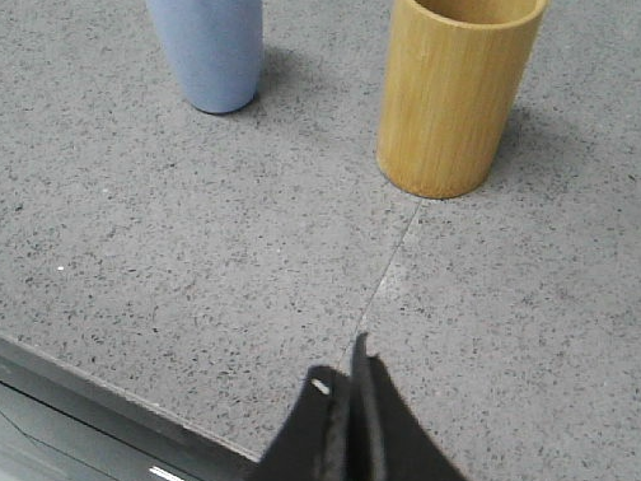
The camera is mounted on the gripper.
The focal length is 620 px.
Estimate how far point (121,27) lies from point (238,233) in the physical scene. Answer in a sentence. That's roughly 9.7 inches.
Pick the nearer of point (294,172) and point (547,69). Answer in a sentence. It's point (294,172).
I need to know if point (377,80) is closer than 40 inches to the camera. Return a boolean. true
ok so point (121,27) and point (238,233), which one is further away from the camera in this shot
Answer in a sentence. My answer is point (121,27).
What's the 3D distance point (359,46) to point (547,107)? Answer in a sentence. The distance is about 6.2 inches.
Find the depth of point (547,107). Tell me briefly. Roughly 18.6 inches from the viewpoint.
Estimate the distance from the camera to point (359,46). Tell me briefly. 20.3 inches, roughly.
